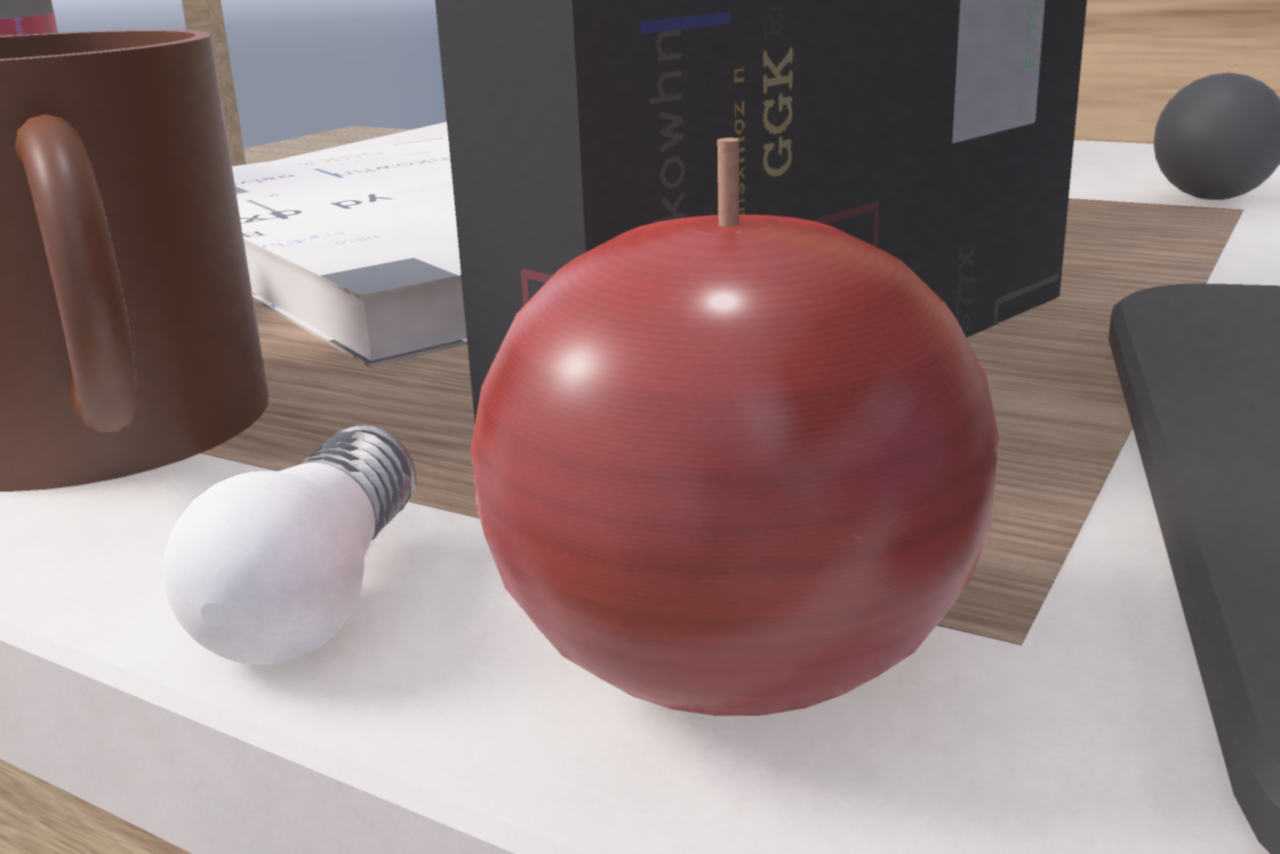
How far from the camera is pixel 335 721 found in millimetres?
165

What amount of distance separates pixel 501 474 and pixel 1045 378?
169 millimetres

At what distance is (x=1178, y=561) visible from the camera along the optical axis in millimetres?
184

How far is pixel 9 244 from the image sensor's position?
221 millimetres

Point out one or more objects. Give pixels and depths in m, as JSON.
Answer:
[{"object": "bulb", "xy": [285, 548], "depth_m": 0.165}]

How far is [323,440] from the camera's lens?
0.257 metres

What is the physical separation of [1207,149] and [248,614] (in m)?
0.365

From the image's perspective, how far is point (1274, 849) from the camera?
5.16 inches

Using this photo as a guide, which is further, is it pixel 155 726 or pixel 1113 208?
pixel 1113 208

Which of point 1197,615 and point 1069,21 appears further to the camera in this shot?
point 1069,21

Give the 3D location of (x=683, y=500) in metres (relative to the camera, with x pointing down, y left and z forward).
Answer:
(0.008, -0.005, 0.130)

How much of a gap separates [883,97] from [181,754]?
18.0cm

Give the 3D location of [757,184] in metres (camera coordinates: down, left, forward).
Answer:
(-0.046, -0.022, 0.233)

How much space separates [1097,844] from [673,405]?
0.224ft

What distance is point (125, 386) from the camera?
0.206m

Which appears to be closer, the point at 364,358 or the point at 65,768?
the point at 65,768

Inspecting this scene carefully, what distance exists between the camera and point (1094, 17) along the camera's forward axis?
74.0 cm

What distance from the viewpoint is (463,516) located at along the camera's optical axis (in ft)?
0.726
